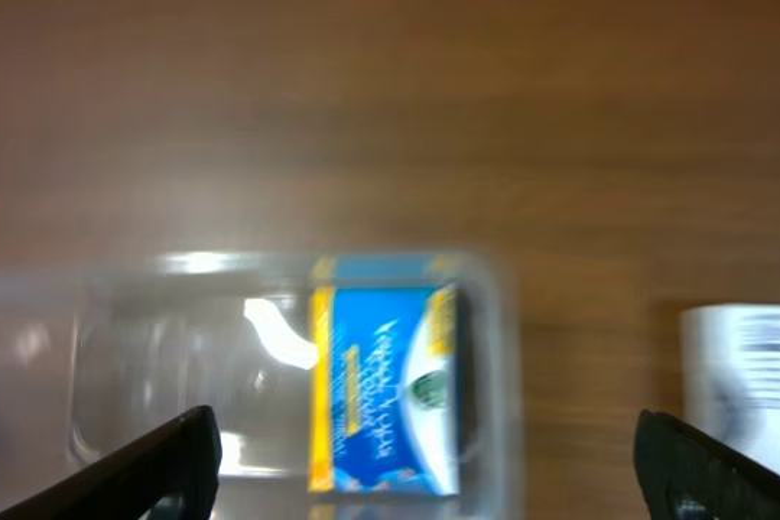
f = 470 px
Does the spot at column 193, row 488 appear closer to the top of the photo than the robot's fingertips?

No.

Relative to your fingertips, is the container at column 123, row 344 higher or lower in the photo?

The container at column 123, row 344 is higher in the photo.

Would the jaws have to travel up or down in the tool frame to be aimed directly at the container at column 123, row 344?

It's down in the gripper's frame.

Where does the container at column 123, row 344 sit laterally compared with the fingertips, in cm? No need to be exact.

Something like 22 centimetres to the left.

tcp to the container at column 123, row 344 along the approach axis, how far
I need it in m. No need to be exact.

0.20 metres from the fingertips.

